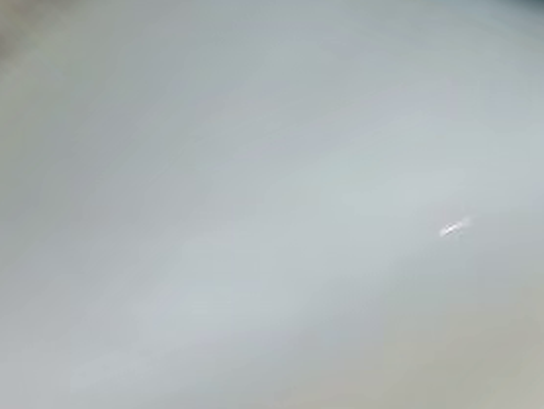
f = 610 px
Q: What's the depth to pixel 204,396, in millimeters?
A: 71 mm
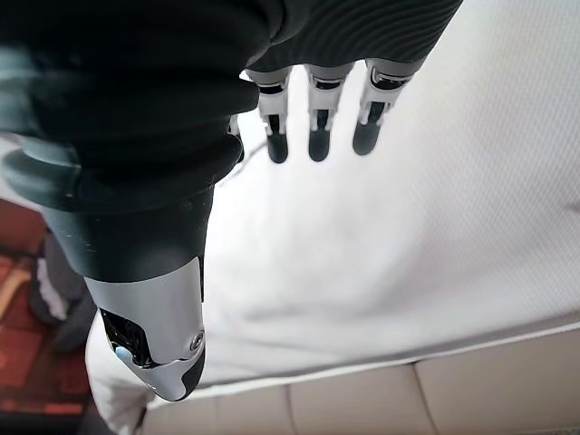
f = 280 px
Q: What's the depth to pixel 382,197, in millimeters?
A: 254 mm
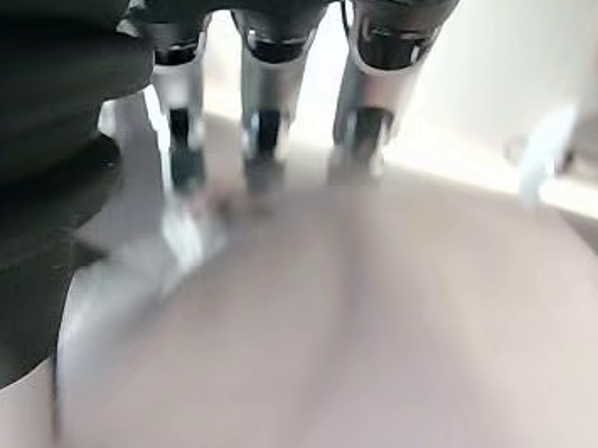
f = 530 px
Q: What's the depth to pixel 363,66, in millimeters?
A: 135 mm
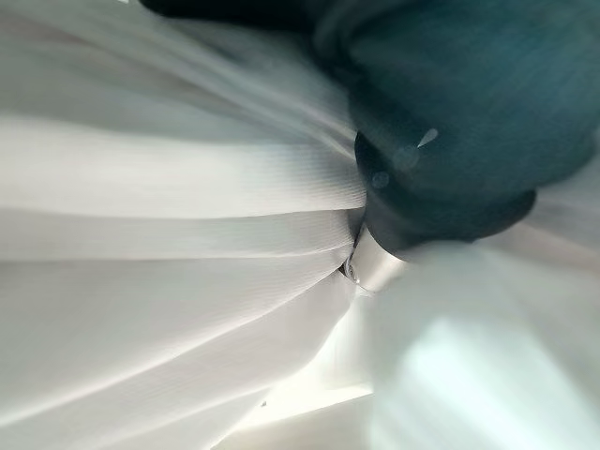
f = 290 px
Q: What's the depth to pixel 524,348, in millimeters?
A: 68 mm
